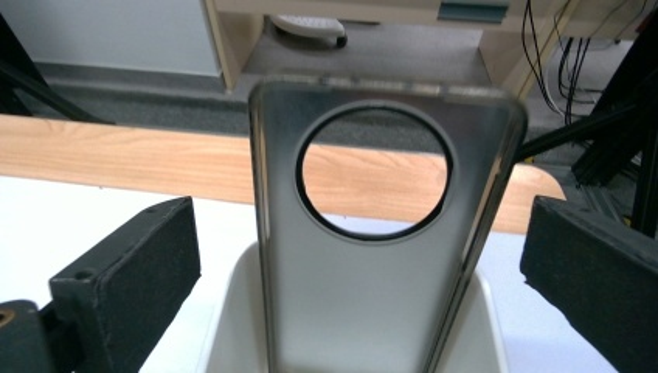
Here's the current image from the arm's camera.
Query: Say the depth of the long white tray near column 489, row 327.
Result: 0.116 m
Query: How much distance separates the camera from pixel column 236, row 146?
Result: 0.341 m
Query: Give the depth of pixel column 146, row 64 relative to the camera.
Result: 1.423 m
